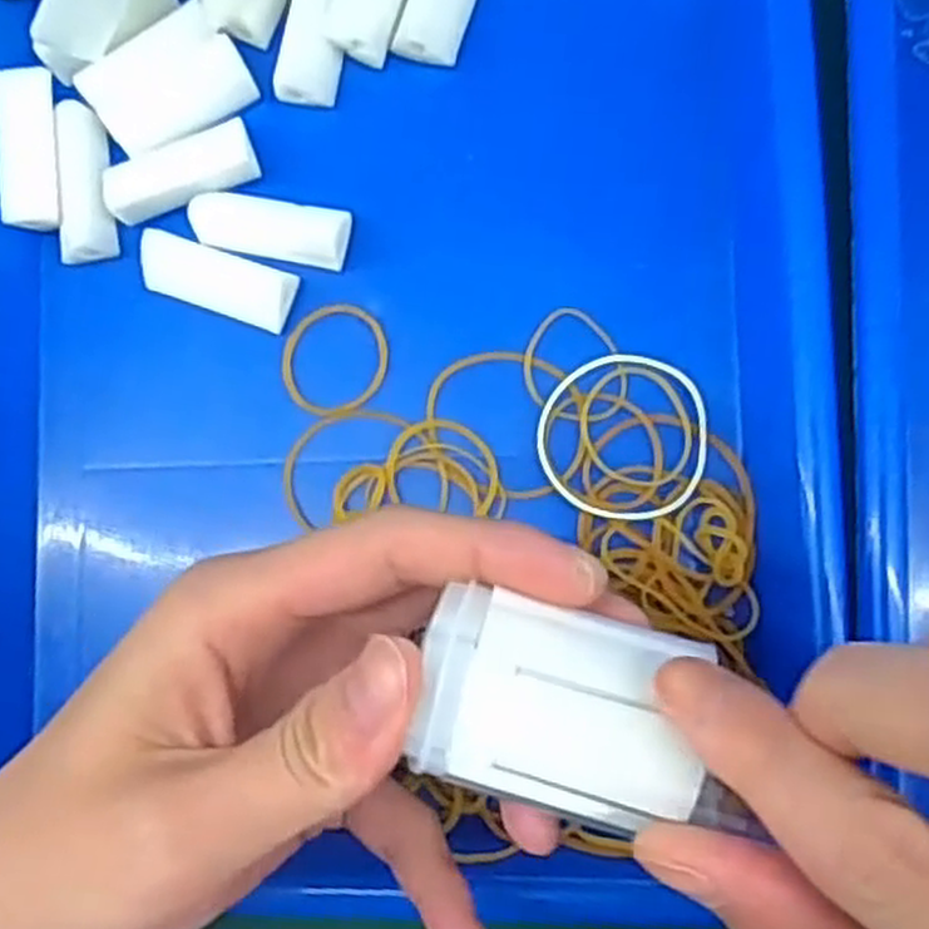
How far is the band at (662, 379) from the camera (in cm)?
27.6
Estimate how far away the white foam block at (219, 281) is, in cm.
29.0
